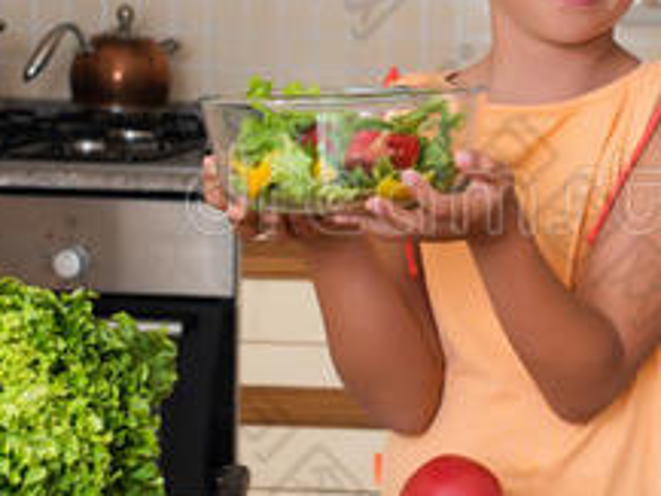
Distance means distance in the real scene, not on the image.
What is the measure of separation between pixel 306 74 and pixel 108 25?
1.21 ft

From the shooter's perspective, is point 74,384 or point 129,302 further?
point 129,302

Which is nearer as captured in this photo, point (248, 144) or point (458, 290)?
point (248, 144)

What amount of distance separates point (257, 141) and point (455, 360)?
0.46 metres

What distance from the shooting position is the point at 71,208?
119 inches

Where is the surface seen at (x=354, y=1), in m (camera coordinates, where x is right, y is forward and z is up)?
(0.04, 3.53, 0.44)

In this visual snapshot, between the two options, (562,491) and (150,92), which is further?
(150,92)

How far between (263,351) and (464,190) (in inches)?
65.8

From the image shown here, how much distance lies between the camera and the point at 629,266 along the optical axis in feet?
5.31

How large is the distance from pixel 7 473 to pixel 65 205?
1.83m

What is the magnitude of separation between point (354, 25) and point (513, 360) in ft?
6.21

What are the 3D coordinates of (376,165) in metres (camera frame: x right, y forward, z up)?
(0.03, 1.33, 0.06)

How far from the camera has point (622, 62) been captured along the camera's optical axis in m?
1.74

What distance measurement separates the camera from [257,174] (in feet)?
4.39

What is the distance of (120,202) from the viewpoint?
9.90ft

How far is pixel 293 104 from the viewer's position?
134cm

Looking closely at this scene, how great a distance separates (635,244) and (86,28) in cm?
218

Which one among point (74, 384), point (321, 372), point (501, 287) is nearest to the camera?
point (74, 384)

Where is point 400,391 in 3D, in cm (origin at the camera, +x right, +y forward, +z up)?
(6, 168, -12)

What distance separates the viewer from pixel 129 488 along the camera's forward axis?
1335 millimetres

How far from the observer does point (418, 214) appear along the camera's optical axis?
136cm

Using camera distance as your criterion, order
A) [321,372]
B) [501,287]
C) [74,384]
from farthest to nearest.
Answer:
[321,372], [501,287], [74,384]

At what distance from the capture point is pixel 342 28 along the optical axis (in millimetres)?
3542
